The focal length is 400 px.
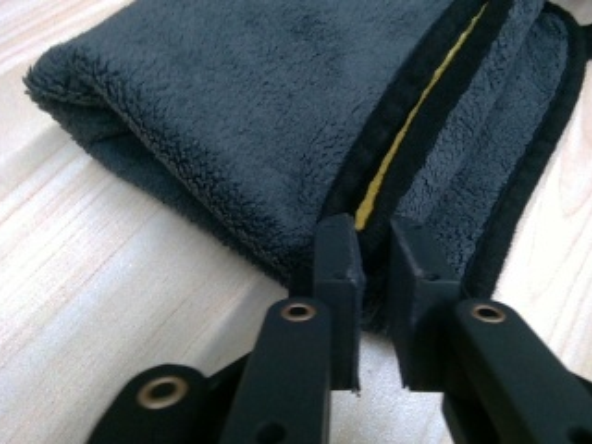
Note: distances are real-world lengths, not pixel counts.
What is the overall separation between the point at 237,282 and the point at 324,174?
0.045m

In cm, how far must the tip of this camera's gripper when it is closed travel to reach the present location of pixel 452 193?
3.8

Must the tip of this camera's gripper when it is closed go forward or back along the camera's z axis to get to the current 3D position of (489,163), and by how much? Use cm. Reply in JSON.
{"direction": "forward", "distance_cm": 2.6}

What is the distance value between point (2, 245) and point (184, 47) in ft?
0.257

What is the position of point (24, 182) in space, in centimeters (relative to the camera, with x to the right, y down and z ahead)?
(-8.4, -1.2, 13.2)

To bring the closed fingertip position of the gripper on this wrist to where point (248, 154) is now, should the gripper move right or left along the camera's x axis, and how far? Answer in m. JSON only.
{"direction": "left", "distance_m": 0.032}

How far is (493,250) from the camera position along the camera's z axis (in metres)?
0.119

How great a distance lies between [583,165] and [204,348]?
16.5 cm

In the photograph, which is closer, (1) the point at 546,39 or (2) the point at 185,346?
(2) the point at 185,346

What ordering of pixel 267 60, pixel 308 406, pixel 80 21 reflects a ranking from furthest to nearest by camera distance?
pixel 80 21 > pixel 267 60 > pixel 308 406

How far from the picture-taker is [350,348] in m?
0.075

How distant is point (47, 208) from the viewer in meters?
0.130

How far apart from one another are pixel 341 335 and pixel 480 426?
1.08 inches

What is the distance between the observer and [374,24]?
145 mm

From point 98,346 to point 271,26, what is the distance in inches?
4.24

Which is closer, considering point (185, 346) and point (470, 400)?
point (470, 400)

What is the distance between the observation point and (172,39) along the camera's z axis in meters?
0.103

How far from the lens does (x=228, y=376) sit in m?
0.065

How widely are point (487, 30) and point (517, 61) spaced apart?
0.124 ft

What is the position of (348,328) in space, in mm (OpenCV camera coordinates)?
(10, 20, 75)

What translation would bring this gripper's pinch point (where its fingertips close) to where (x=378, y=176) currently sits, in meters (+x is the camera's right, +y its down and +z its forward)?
(0.001, -0.019, -0.008)

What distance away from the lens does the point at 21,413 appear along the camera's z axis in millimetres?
107

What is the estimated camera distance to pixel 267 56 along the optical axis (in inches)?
4.80

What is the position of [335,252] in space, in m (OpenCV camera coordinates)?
(0.008, 0.006, 0.083)

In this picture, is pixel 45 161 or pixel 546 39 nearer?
pixel 45 161

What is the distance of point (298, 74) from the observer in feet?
0.402

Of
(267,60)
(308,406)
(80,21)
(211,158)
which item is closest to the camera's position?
(308,406)
